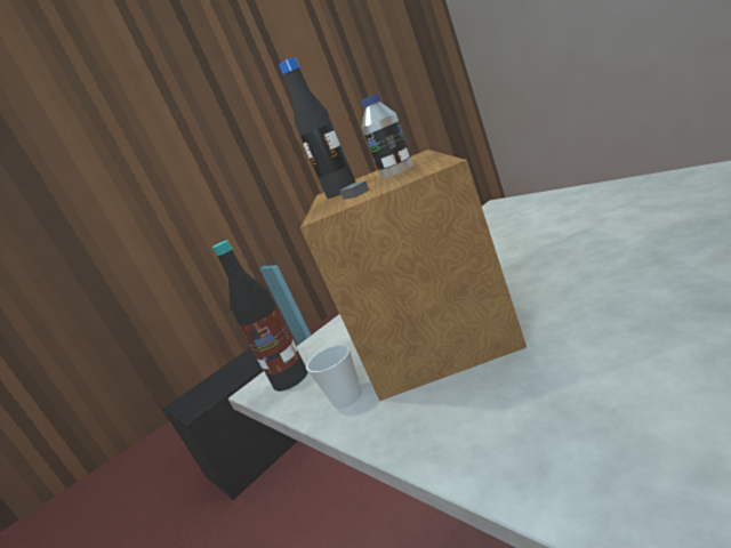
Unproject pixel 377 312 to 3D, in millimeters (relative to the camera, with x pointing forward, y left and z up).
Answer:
(665, -18, -56)

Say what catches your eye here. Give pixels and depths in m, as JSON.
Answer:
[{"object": "cup", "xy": [336, 377], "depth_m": 0.707}, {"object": "bottle", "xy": [318, 133], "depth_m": 0.750}]

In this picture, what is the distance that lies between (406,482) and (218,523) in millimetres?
1613

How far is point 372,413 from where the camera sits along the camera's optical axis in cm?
68.9

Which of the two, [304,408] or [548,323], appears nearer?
[548,323]

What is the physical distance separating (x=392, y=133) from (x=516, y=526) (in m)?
0.561

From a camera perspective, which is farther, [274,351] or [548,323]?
[274,351]

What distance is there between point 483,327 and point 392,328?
13.8cm

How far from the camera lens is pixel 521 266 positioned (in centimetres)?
96.5

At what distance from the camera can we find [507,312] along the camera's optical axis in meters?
0.672

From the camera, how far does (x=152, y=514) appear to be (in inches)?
80.43

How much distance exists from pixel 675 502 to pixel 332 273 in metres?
0.452

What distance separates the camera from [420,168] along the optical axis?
2.292ft

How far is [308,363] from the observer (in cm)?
74.4

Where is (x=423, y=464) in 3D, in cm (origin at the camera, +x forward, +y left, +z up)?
(55.5, -7.1, -23.4)

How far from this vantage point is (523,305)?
812mm

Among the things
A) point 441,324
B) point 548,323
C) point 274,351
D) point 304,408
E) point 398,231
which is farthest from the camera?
point 274,351

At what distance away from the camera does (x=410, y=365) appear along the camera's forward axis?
0.695 metres
